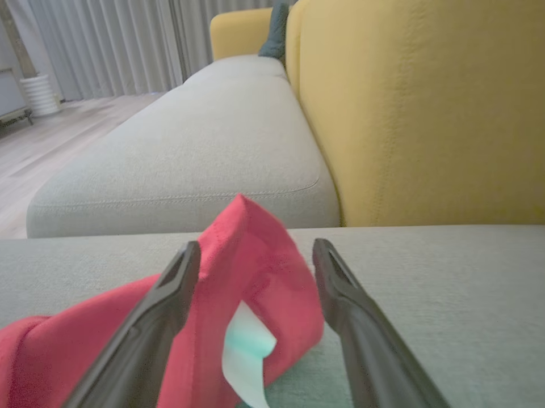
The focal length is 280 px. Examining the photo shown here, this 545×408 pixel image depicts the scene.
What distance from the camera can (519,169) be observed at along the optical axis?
0.35m

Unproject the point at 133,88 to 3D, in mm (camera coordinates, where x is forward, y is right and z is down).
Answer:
(3400, -1697, -1413)

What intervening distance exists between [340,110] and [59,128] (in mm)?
2630

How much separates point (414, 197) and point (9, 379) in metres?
0.41

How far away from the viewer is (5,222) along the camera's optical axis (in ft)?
3.39

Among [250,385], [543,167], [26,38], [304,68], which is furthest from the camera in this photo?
[26,38]

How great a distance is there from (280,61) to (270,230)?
2.17m

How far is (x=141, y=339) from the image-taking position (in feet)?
0.21

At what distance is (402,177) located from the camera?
1.217 ft

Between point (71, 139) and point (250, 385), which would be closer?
point (250, 385)

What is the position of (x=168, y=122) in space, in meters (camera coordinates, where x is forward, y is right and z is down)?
(0.705, -0.261, -0.205)

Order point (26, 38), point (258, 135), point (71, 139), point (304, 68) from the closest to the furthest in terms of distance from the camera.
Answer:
1. point (258, 135)
2. point (304, 68)
3. point (71, 139)
4. point (26, 38)

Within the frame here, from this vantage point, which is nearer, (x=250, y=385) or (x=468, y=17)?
(x=250, y=385)

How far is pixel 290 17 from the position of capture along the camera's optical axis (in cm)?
162.2

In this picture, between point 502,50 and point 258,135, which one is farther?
point 258,135

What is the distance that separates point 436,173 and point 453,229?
3.25 inches

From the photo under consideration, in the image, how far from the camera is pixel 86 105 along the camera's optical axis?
3082 millimetres

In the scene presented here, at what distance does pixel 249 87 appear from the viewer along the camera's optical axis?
107.4cm

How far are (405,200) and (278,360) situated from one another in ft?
1.02

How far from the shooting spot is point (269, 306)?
0.482 ft

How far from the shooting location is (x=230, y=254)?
12.6 centimetres

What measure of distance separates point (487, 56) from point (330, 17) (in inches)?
16.28

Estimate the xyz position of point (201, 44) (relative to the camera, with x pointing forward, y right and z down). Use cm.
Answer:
(321.2, -79.7, -179.1)
